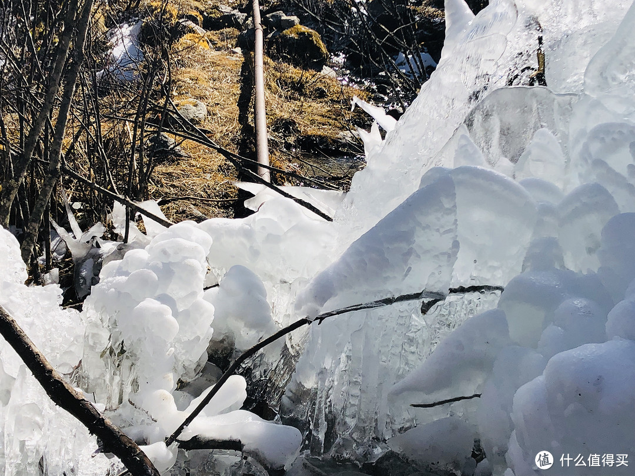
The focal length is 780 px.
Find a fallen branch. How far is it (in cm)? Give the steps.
Position in the image: (320, 321)
Edge pixels: (165, 443), (500, 288)
Span in the image = sqrt((500 - 165)**2 + (443 - 288)**2) = 369 px
Physical span ~ 77.0 cm
Distance from the camera = focal length * physical span / span in the image = 780 * 77.0 / 369 = 162.8 cm
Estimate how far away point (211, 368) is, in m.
1.81
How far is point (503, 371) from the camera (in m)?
1.52
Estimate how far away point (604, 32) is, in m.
1.79
